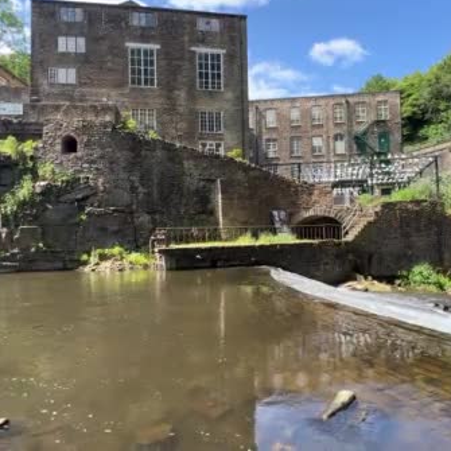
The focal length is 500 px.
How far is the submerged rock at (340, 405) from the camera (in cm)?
461.3
